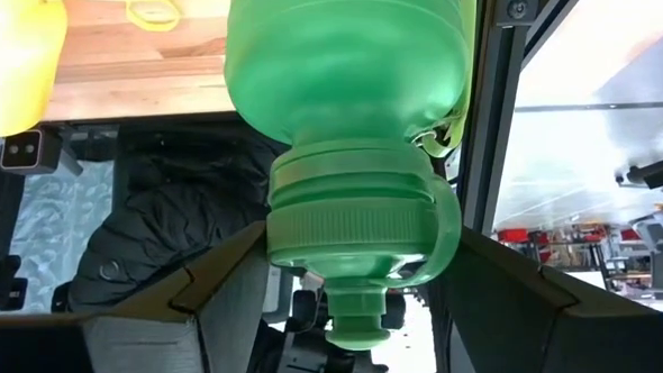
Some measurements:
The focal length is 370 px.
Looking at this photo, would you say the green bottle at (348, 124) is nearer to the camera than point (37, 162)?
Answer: Yes
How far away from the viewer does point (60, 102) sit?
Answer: Roughly 359 millimetres from the viewpoint.
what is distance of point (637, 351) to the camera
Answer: Looks like 46 millimetres.
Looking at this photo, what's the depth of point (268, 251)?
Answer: Estimated at 94 millimetres.
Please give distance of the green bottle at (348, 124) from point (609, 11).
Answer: Around 281 millimetres, point to point.
